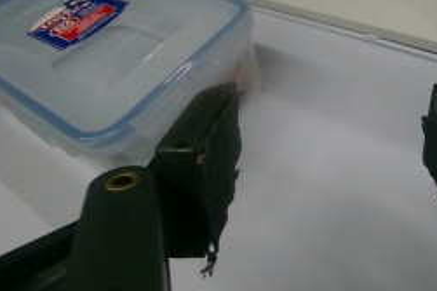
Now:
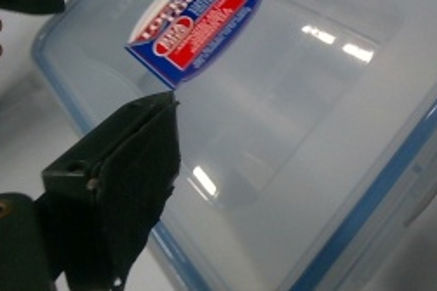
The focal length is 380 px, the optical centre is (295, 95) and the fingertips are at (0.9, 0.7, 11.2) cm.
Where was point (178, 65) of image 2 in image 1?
[67, 39]
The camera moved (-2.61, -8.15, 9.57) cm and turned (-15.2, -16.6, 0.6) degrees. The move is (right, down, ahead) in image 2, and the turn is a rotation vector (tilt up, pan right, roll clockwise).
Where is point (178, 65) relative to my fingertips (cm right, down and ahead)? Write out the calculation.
Match in image 1: (67, 39)
Lens distortion: small
Without the rotation = (67, 39) rotated by (15.2, 16.6, -0.6) degrees = (187, -56)
Shift in y = -56 - 65 = -121 px
Pixels from centre = -56 - 95 = -151 px
Depth = (focal length × move down - pixels from centre × move ahead) / shift = (380 × (-8.15) - (-151) × 9.57) / (-121) = (-3097 - (-1445.07)) / (-121) = -1651.93 / (-121) = 13.7 cm
Right of the camera = (x - centre x) × depth / focal length = (178 - 295) × 13.7 / 380 = -4.2 cm
Down from the camera = (y - centre y) × depth / focal length = (65 - 95) × 13.7 / 380 = -1.1 cm
From the fingertips = (right, down, depth) - fingertips = (-4.2, -1.1, 13.7) - (0.9, 0.7, 11.2) = (-5.1, -1.8, 2.5) cm
Would closing now pinch that exact spot? no
